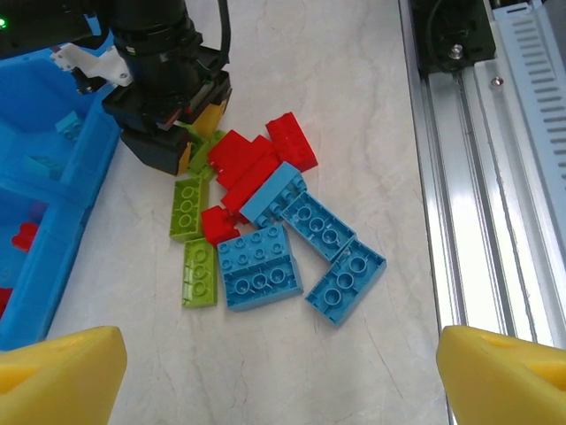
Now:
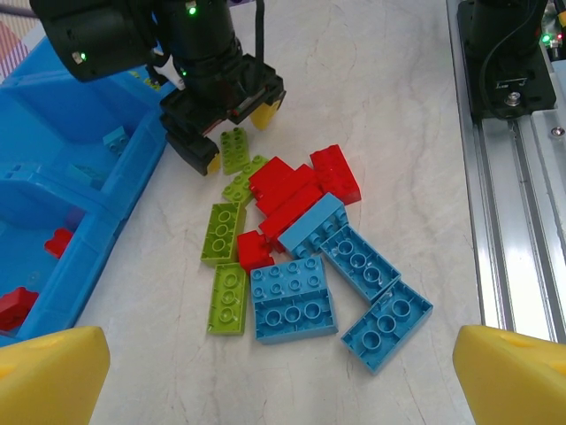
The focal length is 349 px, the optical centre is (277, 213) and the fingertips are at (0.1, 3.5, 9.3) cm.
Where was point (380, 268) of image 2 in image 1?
[338, 230]
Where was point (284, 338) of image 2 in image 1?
[254, 304]
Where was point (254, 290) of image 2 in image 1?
[222, 263]
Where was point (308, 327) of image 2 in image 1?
[275, 291]
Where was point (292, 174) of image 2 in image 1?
[249, 147]
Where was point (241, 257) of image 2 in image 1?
[207, 232]
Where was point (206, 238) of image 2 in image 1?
[172, 216]
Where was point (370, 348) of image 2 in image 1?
[332, 304]
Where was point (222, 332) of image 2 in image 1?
[197, 304]
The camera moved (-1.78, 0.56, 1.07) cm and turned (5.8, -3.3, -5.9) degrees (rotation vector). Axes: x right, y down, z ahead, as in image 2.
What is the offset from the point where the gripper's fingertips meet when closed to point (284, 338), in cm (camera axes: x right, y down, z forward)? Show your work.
In image 1: (254, 304)
Lens distortion: small
Without the rotation = (254, 304) rotated by (-5.8, 3.3, 5.9) degrees = (262, 341)
Disparity in x = 262 - 284 = -22 px
Pixels from centre = 262 - 277 = -15 px
Depth = (focal length · move right - pixels from centre · move ahead) / disparity = (349 · (-1.78) - (-15) · 1.07) / (-22) = (-621.22 - (-16.05)) / (-22) = -605.17 / (-22) = 27.5 cm
Right of the camera = (x - centre x) · depth / focal length = (284 - 277) · 27.5 / 349 = 0.6 cm
Down from the camera = (y - centre y) · depth / focal length = (338 - 213) · 27.5 / 349 = 9.8 cm
Offset = (right, down, depth) - fingertips = (0.6, 9.8, 27.5) - (0.1, 3.5, 9.3) = (0.5, 6.3, 18.2) cm
Would closing now pinch that exact spot? no
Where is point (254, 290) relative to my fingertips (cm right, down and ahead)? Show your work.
In image 1: (222, 263)
Lens distortion: small
Without the rotation = (222, 263) rotated by (-5.8, 3.3, 5.9) degrees = (235, 294)
Disparity in x = 235 - 254 = -19 px
Pixels from centre = 235 - 277 = -42 px
Depth = (focal length · move right - pixels from centre · move ahead) / disparity = (349 · (-1.78) - (-42) · 1.07) / (-19) = (-621.22 - (-44.94)) / (-19) = -576.28 / (-19) = 30.3 cm
Right of the camera = (x - centre x) · depth / focal length = (254 - 277) · 30.3 / 349 = -2.0 cm
Down from the camera = (y - centre y) · depth / focal length = (290 - 213) · 30.3 / 349 = 6.7 cm
Offset = (right, down, depth) - fingertips = (-2.0, 6.7, 30.3) - (0.1, 3.5, 9.3) = (-2.1, 3.2, 21.0) cm
Would closing now pinch that exact spot? no
